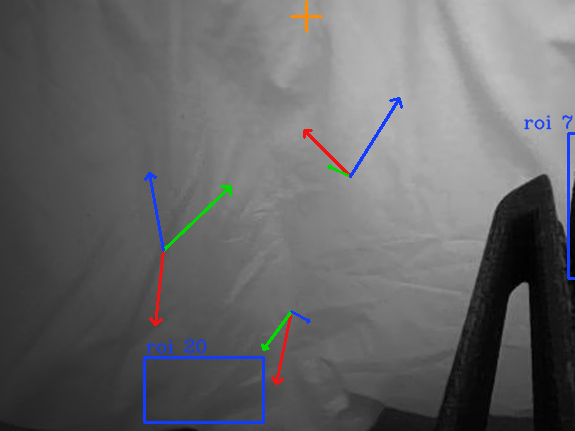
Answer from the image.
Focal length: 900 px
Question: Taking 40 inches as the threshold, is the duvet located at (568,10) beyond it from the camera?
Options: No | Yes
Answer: No

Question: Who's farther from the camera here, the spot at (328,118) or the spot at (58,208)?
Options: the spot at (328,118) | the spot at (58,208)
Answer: the spot at (58,208)

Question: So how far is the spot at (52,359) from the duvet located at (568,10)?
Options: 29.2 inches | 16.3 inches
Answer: 16.3 inches

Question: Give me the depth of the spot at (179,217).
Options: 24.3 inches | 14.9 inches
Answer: 24.3 inches

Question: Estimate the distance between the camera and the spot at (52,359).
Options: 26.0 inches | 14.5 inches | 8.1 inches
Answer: 26.0 inches

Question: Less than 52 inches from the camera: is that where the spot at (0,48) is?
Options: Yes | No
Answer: Yes

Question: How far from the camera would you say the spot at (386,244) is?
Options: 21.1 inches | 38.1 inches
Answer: 21.1 inches

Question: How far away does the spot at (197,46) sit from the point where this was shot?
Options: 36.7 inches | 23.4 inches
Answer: 23.4 inches

